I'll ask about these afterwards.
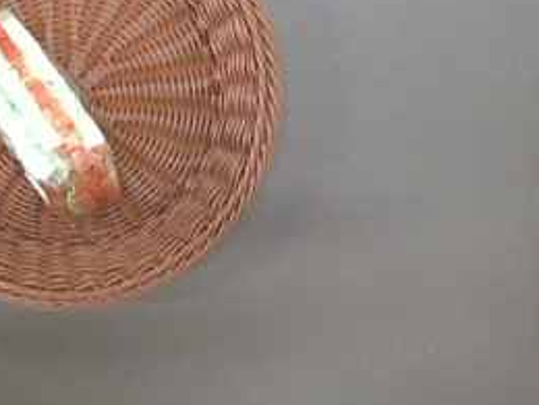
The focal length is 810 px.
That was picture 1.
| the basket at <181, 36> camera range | 57.4 cm. |
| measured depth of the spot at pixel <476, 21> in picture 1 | 61.9 cm. |
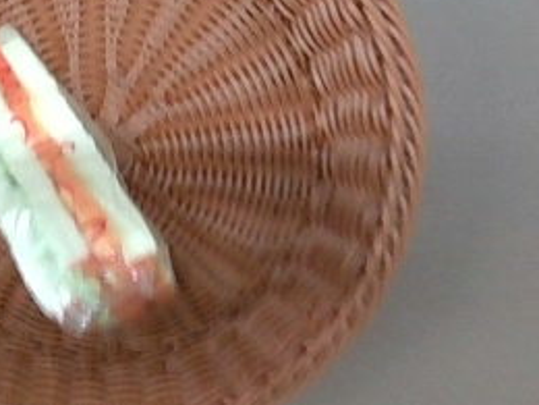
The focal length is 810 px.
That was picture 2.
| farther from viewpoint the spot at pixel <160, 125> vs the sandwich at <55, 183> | The spot at pixel <160, 125>. |
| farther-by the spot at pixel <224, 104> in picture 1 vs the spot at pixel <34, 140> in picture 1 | 11.3 cm. |
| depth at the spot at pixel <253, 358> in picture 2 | 40.1 cm. |
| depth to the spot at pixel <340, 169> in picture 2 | 39.6 cm. |
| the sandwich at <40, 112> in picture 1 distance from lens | 47.8 cm. |
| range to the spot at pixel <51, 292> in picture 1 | 55.4 cm. |
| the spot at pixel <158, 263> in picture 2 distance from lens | 29.2 cm. |
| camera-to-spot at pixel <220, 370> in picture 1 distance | 64.6 cm. |
